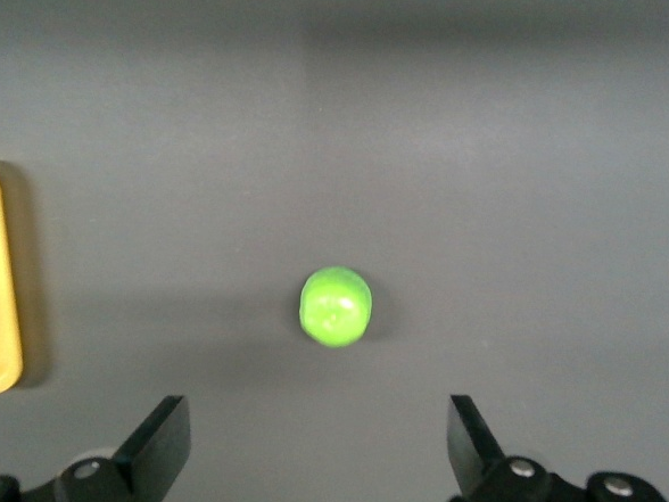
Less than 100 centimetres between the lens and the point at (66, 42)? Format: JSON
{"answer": true}
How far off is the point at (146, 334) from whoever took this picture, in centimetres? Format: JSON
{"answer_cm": 49.6}
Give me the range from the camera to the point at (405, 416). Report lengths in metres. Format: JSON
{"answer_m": 0.494}
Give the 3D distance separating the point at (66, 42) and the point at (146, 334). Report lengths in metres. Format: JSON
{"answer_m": 0.319}
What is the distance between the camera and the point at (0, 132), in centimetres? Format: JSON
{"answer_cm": 47.3}
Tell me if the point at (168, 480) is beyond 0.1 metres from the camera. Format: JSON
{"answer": true}
